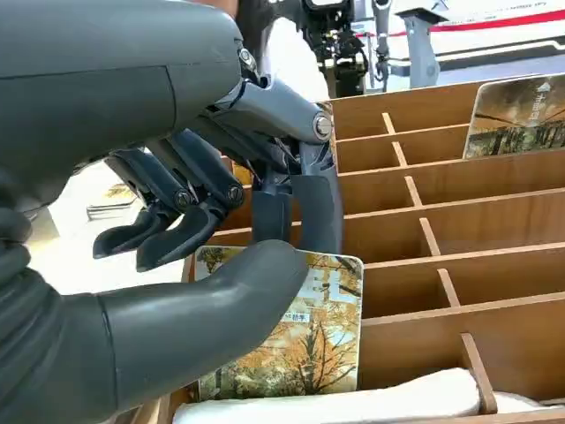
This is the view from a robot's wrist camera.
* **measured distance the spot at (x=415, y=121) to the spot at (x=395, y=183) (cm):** 6.2
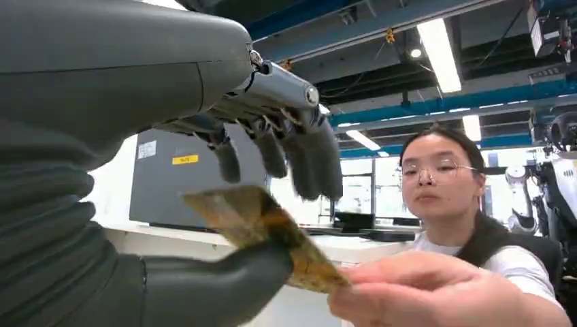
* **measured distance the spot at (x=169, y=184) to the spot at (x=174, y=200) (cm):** 3.5
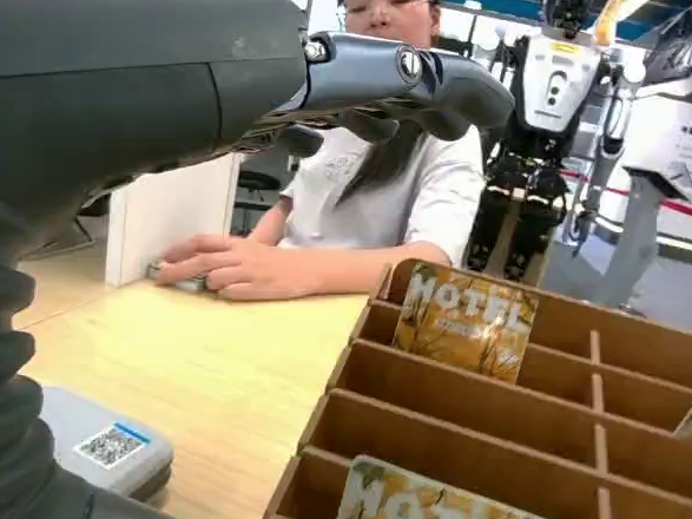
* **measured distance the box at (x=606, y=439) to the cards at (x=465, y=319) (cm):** 6.9
